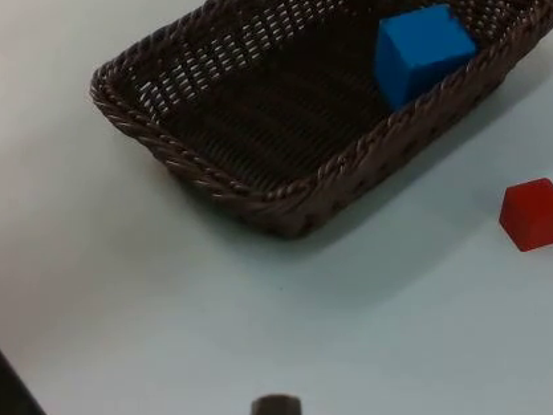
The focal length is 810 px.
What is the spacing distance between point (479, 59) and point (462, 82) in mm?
26

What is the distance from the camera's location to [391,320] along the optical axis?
468 mm

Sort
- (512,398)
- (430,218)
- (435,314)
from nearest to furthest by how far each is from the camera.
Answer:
(512,398)
(435,314)
(430,218)

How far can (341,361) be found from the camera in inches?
17.75

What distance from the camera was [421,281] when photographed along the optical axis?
1.599ft

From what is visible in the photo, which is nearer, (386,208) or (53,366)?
(53,366)

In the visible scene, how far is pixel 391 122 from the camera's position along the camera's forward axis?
19.03 inches

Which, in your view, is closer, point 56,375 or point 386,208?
point 56,375

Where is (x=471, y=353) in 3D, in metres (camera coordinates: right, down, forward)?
(0.109, 0.082, 0.451)

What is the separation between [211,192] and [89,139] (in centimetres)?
15.9

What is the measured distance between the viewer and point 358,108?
0.584m

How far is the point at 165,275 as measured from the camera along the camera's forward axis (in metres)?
0.499

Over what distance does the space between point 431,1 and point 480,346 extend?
29.8cm

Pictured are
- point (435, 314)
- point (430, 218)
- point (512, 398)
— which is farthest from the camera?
point (430, 218)

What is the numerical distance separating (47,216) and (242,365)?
179mm

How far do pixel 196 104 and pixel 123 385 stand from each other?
225 mm

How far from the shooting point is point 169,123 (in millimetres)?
575

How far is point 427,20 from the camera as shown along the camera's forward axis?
0.554 meters

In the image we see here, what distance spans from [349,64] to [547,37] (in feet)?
0.529

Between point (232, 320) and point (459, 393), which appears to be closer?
point (459, 393)

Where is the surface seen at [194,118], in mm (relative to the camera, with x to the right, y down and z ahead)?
(-59, -64, 583)

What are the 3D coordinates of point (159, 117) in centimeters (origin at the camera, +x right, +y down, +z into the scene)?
(-8.2, -6.4, 57.1)

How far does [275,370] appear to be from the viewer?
0.448m
